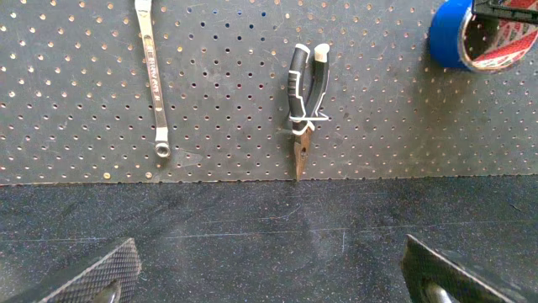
how far is the hand from the silver wrench at the finger tips 0.276 meters, roughly.
What's the approach distance from the fingertips to the pliers seen at (305, 114)? Approx. 0.230 meters.
Suppose you drive the end effector forward by 0.44 meters. Would you still come up short of the tape roll? (Y/N) N
remaining end effector advance to the pegboard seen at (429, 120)? Still 0.286 meters.
In the left-right direction, how far is the pliers seen at (305, 114) from the fingers? Estimate: 0.033 meters to the right.
What would it take, sideways and vertically, for the arm to point at the tape roll? It needs 0.231 meters to the right and 0.046 meters up.
I need to center on the pegboard. Shift left or right? Right, that's it.
